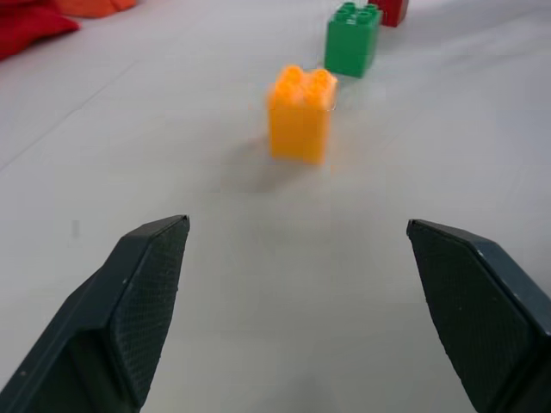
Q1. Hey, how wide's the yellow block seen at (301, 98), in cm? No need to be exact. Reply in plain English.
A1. To grasp the yellow block seen at (301, 98), the gripper must open about 3 centimetres.

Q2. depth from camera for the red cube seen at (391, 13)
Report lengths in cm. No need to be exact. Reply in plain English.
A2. The red cube seen at (391, 13) sits 31 centimetres from the camera.

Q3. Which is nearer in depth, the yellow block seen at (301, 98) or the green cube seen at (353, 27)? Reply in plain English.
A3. Looking at the yellow block seen at (301, 98) and the green cube seen at (353, 27), the camera sits closer to the yellow block.

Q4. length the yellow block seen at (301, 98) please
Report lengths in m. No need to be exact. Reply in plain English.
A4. Based on the photo, the length of the yellow block seen at (301, 98) is estimated at 0.05 metres.

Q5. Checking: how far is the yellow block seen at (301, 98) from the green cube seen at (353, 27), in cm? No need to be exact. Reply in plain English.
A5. Measured in 3D, the distance from the yellow block seen at (301, 98) to the green cube seen at (353, 27) is 10 centimetres.

